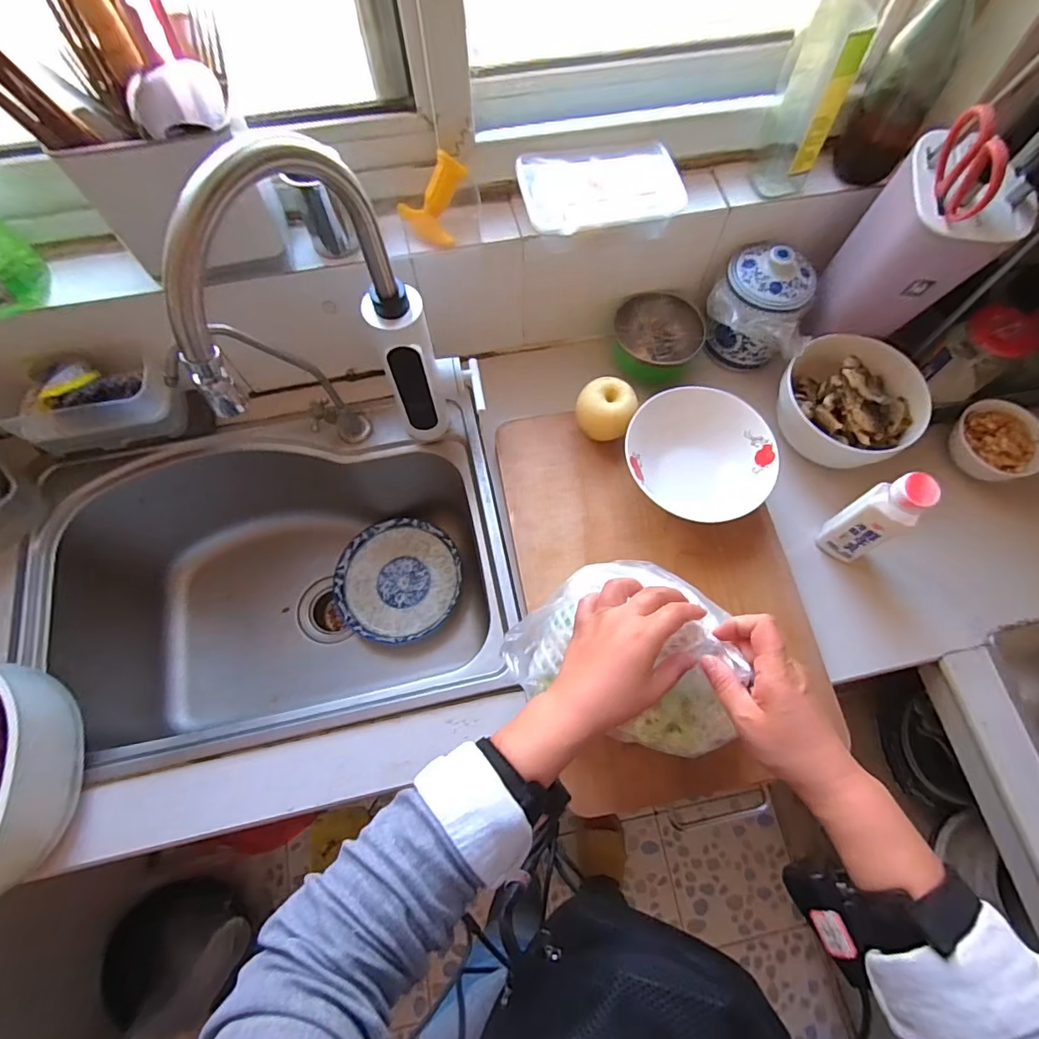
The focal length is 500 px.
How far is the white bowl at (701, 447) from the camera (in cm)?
60.4
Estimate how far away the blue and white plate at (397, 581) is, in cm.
78.6
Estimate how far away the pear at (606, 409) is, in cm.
61.8
